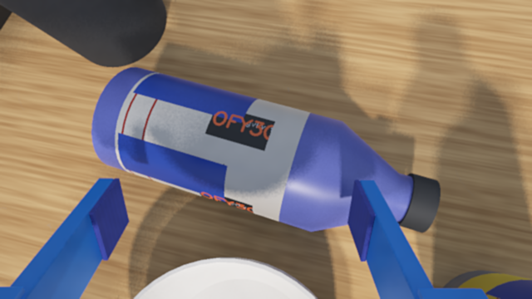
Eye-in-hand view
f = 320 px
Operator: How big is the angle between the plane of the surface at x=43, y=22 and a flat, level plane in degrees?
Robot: 85
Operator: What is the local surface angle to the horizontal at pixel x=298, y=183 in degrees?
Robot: 22
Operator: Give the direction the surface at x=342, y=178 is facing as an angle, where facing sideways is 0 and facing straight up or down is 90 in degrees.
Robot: 61
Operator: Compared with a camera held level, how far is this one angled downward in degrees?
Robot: 75
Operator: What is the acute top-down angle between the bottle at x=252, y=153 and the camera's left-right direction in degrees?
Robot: 18
